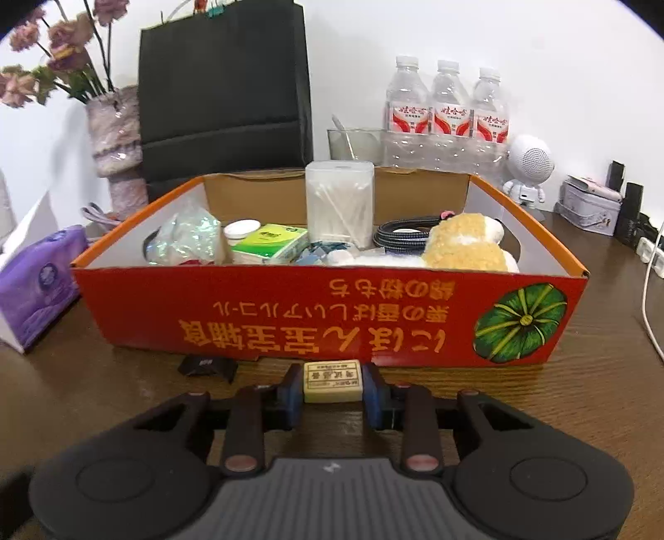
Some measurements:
Question: what depth is pixel [593, 366] at
(in centimeters)
Answer: approximately 16.2cm

Question: Need depth of the swab jar at pixel [339, 204] from the camera. (in centimeters)
Answer: approximately 27.6cm

Question: How far apart are the green packet at pixel [270, 243] and the eraser at pixel [333, 381] in real space, point to point (centimeters)?
Answer: approximately 16.8cm

Question: Based on this photo, what's the distance between pixel [252, 438] and the swab jar at pixel [339, 204] (centimeters)?
Answer: approximately 24.4cm

